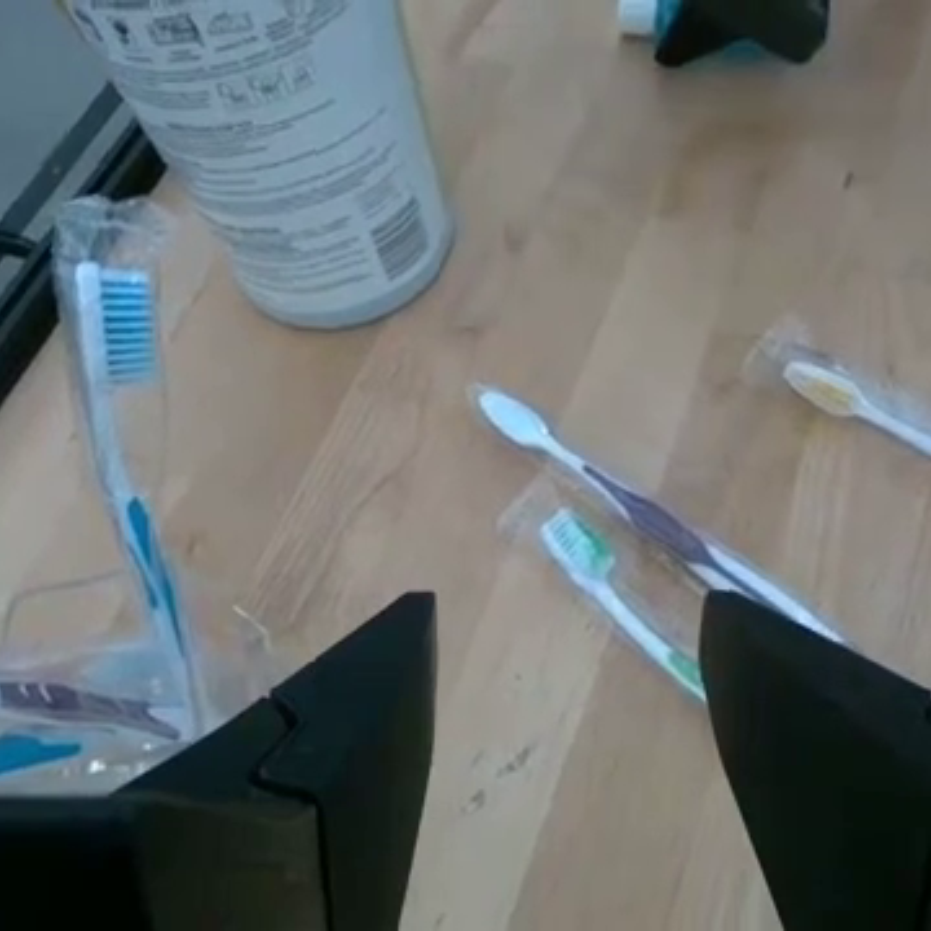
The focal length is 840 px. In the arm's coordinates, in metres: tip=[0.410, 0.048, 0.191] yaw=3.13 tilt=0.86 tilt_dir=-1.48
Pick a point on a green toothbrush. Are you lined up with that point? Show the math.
Green toothbrush: pixel (575, 544)
Going straight down, the gripper lands at: (585, 808)
Error right in the image ≈ 0.001 m
Error up in the image ≈ 0.091 m
Image right, in the arm's axes = (cos(yaw), sin(yaw)) = (cos(3.13), sin(3.13)) = (-1.000, 0.012)
Image up, in the arm's axes = (-sin(yaw), cos(yaw)) = (-0.012, -1.000)
Move = error right · image right + error up · image up = 0.001 · (-1.000, 0.012) + 0.091 · (-0.012, -1.000) = (-0.002, -0.091) m
Goal = tip + move = (0.410, 0.048) + (-0.002, -0.091) = (0.408, -0.043) m
Length of the move = √((-0.002)² + (-0.091)²) = 0.091 m
Lined up (within 0.02 m)? 0.091 ≥ 0.02, so no
